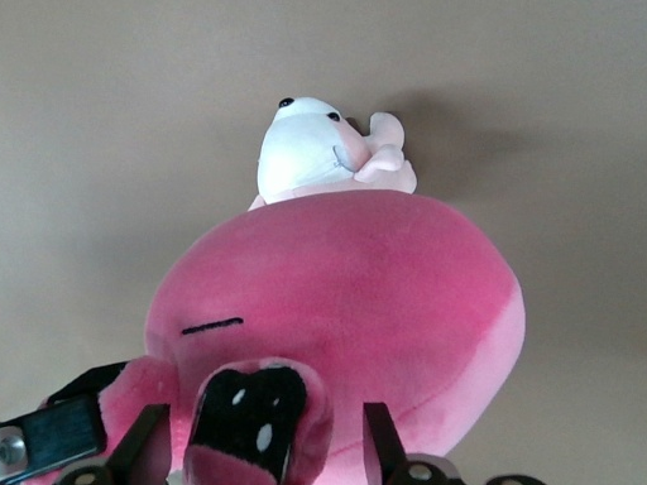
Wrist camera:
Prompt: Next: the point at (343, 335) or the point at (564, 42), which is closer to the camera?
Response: the point at (343, 335)

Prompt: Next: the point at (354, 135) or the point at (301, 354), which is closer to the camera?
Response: the point at (301, 354)

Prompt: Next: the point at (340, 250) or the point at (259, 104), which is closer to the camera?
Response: the point at (340, 250)

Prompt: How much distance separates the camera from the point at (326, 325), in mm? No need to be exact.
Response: 179 mm

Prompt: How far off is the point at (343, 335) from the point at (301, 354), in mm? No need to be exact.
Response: 17 mm

